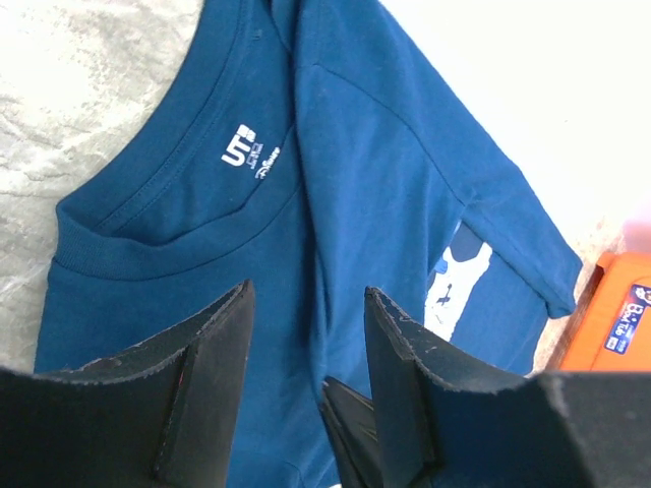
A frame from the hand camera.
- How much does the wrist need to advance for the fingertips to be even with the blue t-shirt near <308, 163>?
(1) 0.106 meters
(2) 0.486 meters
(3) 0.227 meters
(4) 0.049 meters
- 1
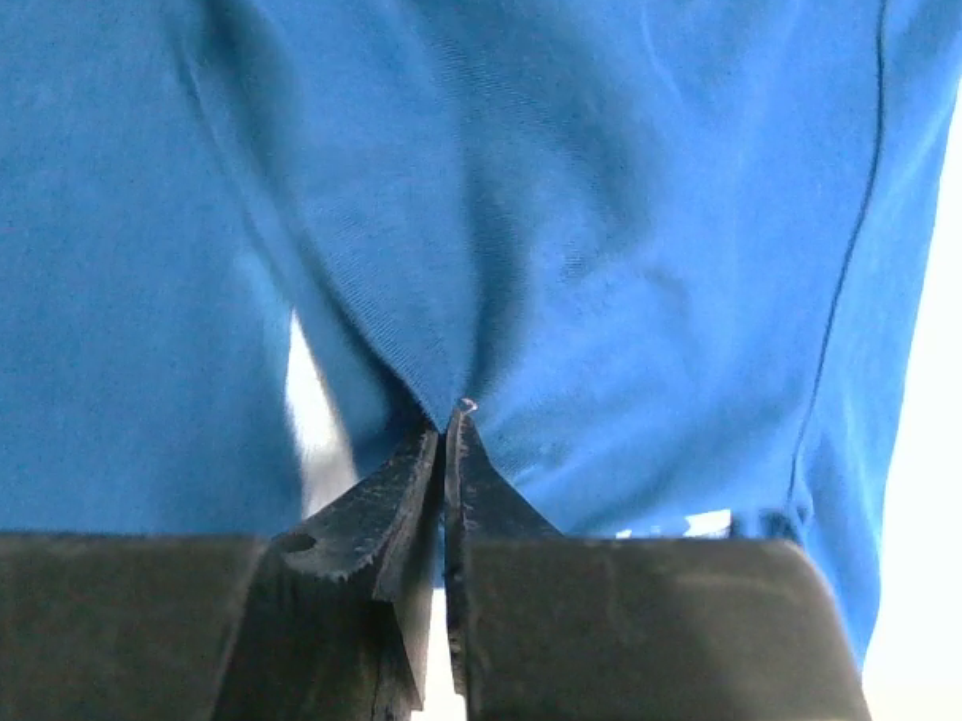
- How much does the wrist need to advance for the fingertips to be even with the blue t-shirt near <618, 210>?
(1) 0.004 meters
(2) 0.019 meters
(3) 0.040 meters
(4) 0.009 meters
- 3
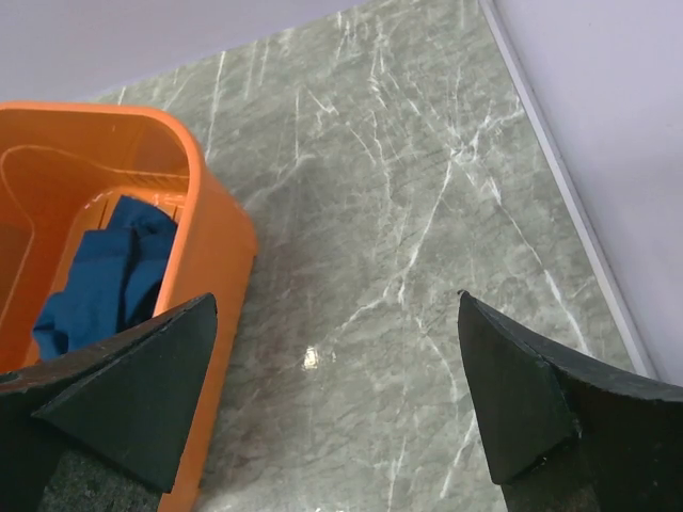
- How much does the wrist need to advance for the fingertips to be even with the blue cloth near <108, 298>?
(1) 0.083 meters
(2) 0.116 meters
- 2
